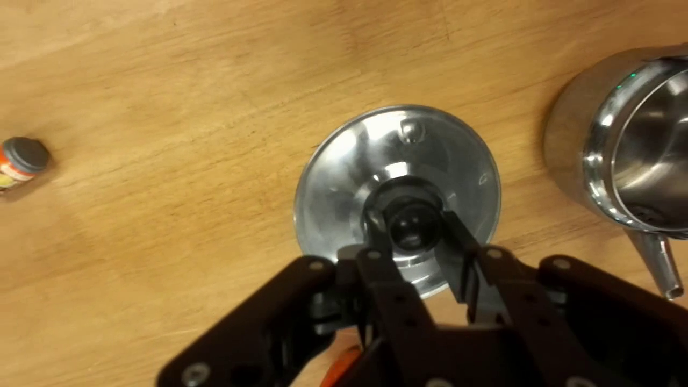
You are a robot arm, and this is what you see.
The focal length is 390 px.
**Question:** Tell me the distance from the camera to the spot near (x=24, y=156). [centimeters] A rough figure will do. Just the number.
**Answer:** 28

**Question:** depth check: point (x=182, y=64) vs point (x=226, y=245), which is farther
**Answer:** point (x=226, y=245)

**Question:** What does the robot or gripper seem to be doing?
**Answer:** It seems to be gripping a lid by its knob, either to pick it up or to put it down.

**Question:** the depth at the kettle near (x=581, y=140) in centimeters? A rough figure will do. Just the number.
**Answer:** 24

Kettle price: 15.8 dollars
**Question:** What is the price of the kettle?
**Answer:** The kettle's price is 15.8 dollars.

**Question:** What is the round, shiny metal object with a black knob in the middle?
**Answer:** It is a metal lid.

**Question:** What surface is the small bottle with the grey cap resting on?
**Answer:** A wooden tabletop

